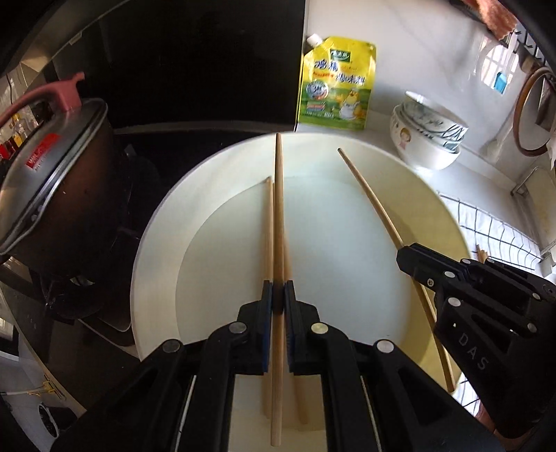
Prompt: Next: pixel 157,304 or pixel 366,272, which is closer to the camera?
Response: pixel 157,304

Prompt: Next: pixel 425,215 or pixel 207,115, which is closer to the camera?
Response: pixel 425,215

Prompt: Next: pixel 264,403 or pixel 139,374, which is closer to the camera?
Response: pixel 139,374

Prompt: Need depth of pixel 288,411 from the camera. Give it in inches. Roughly is fine. Leave out the unit.
Response: 5

